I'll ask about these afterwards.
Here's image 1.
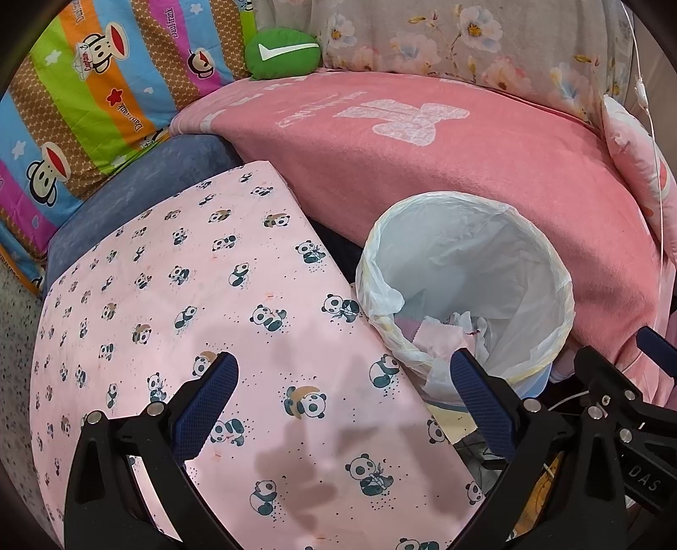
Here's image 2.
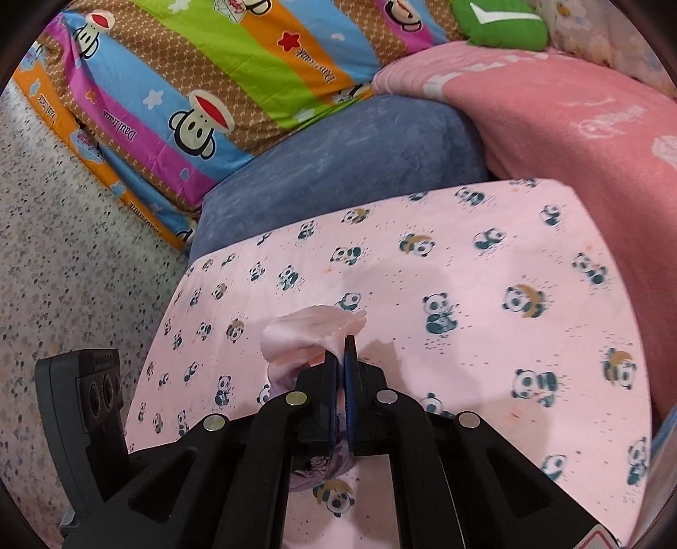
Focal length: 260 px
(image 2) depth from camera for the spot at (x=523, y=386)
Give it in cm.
13.3
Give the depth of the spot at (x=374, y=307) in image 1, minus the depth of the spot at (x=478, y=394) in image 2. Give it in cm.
7.1
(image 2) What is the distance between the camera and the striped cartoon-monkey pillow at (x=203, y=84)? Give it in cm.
50.0
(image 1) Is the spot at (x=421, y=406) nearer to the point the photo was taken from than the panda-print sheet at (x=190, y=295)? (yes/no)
yes
